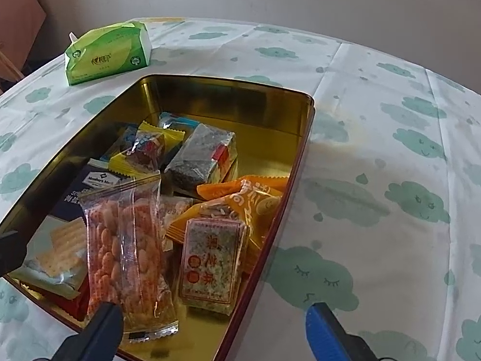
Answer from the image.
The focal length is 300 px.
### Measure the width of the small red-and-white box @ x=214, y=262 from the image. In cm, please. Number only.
3

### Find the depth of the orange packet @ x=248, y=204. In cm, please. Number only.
18

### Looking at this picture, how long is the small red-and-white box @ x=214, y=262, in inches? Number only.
2

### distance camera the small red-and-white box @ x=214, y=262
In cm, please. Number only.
16

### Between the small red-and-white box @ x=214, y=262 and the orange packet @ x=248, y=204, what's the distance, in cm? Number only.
4

